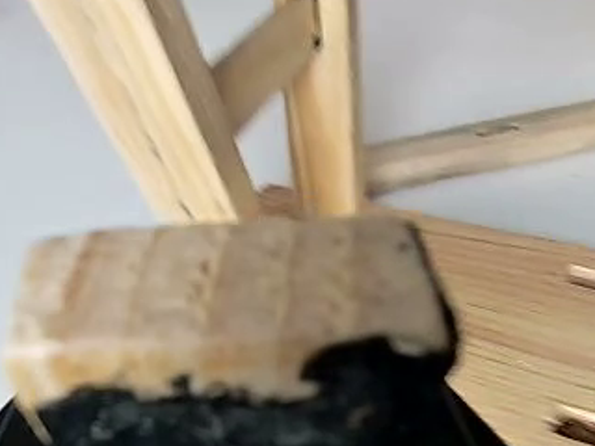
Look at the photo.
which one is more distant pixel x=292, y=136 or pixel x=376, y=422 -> Pixel x=292, y=136.
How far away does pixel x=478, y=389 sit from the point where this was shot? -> 22.3 cm or so.
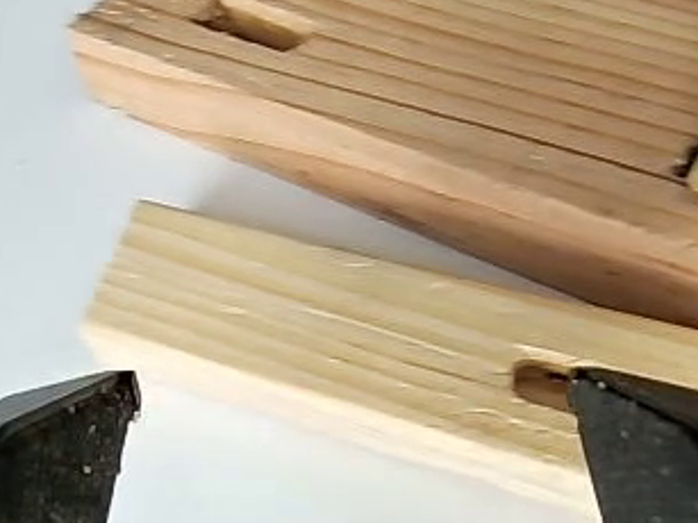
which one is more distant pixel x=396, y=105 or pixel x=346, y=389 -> Pixel x=396, y=105.
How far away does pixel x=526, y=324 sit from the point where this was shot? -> 14.7 cm or so.
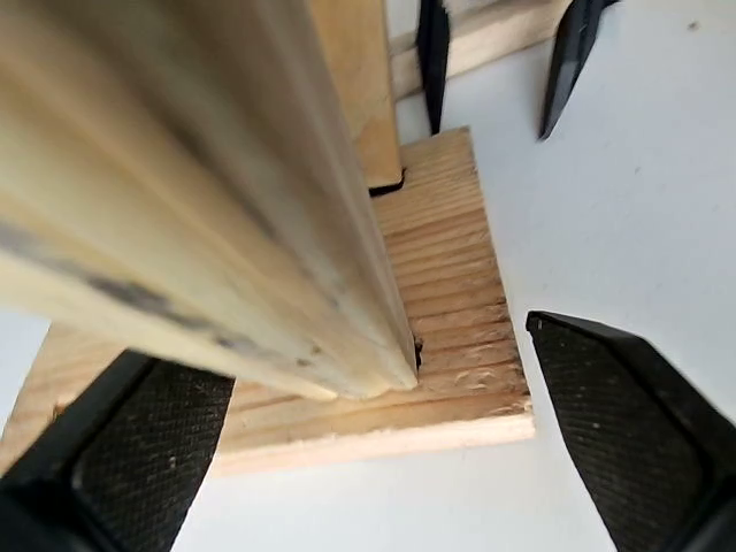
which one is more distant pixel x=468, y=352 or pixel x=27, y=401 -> Pixel x=27, y=401.
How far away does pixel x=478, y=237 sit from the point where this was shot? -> 13.5 cm or so.
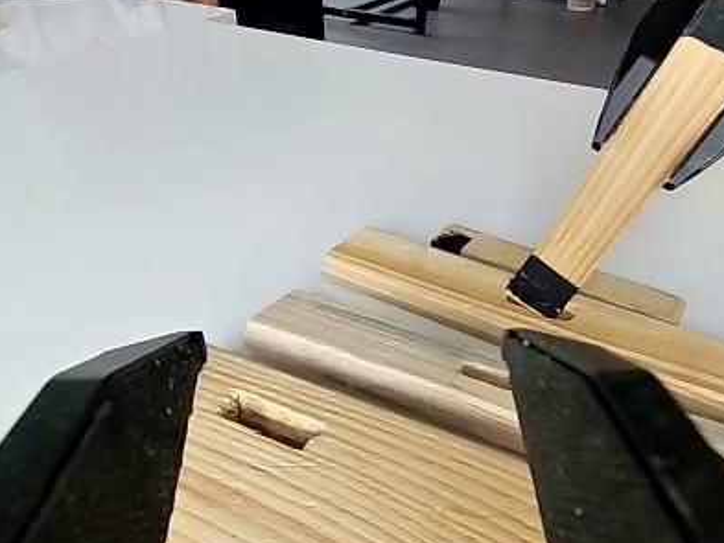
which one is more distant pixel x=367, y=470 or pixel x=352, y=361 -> Pixel x=352, y=361.
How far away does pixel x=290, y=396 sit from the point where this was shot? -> 21.2 cm or so.
